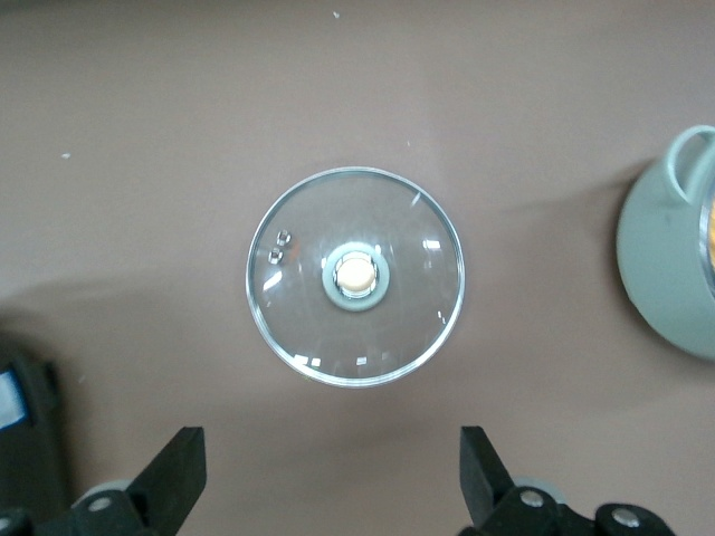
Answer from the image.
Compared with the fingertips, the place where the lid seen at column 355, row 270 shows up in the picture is higher.
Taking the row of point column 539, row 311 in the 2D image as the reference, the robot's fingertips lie below it.
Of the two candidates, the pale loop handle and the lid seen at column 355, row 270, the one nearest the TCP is the lid.
